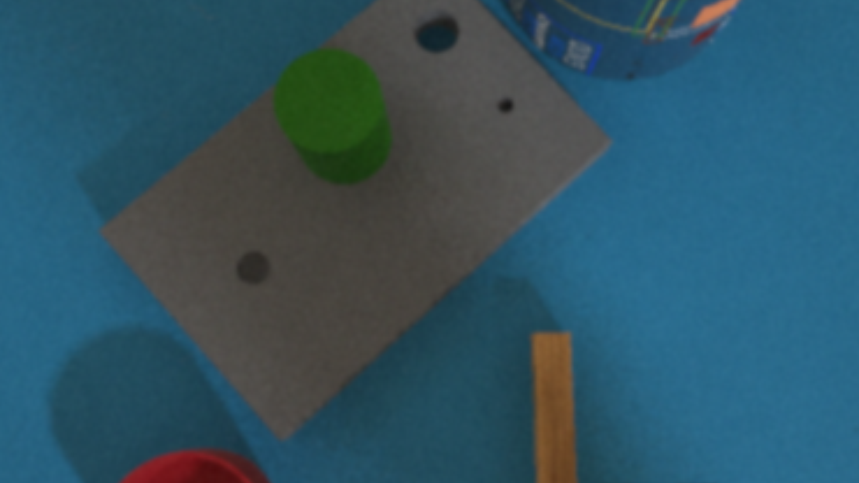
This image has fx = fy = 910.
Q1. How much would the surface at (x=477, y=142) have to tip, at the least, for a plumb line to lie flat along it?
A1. 90 degrees

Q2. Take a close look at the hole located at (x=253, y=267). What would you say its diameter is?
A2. 0.9 centimeters

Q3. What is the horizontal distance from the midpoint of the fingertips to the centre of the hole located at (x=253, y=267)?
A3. 10.4 centimeters

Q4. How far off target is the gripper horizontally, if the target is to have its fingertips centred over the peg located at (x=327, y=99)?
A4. 11.2 centimeters

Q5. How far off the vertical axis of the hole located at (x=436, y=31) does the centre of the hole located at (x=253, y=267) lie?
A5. 8.7 centimeters

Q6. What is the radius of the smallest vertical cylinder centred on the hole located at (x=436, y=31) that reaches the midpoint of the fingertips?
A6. 13.0 centimeters

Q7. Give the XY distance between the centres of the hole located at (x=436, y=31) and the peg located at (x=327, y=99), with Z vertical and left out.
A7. 4.2 centimeters

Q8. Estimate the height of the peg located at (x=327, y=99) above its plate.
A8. 3.7 centimeters

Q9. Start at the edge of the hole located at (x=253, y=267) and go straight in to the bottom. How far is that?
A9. 0.5 centimeters

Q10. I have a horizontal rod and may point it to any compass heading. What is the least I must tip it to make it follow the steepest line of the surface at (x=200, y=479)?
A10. 0 degrees

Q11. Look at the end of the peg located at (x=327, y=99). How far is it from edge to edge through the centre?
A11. 2.7 centimeters

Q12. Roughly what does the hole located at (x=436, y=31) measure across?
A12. 1.4 centimeters

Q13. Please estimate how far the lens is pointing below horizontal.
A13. 81 degrees

